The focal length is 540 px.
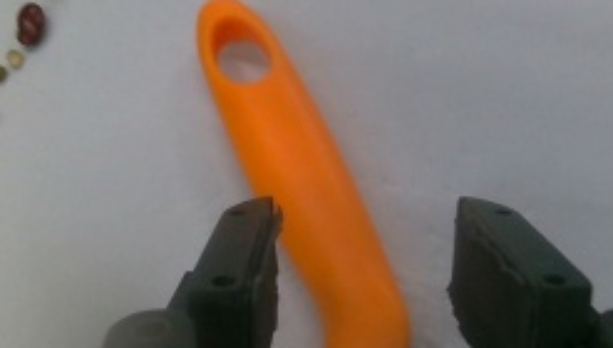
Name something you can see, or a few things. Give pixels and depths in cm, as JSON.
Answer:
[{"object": "orange brush", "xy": [316, 195], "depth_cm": 12.5}]

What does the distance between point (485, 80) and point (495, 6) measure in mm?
28

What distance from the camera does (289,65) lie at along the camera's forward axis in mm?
161

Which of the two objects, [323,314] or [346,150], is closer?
[323,314]

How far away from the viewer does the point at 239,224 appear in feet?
0.298

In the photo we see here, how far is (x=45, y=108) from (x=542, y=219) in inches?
5.80

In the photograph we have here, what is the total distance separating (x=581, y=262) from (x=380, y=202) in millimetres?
53

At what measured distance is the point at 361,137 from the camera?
15.4cm

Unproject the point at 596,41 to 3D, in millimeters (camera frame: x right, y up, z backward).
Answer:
(87, 40, -161)

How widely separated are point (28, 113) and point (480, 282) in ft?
0.474

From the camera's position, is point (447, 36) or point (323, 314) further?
point (447, 36)

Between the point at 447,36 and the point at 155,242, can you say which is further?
the point at 447,36

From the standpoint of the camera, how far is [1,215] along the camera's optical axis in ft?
0.501

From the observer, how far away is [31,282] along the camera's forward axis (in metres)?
0.143

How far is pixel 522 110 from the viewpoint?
6.04 inches

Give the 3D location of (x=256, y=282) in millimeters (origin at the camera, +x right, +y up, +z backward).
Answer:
(-7, -15, -75)

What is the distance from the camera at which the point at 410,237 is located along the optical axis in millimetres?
140

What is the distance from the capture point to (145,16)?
0.592ft
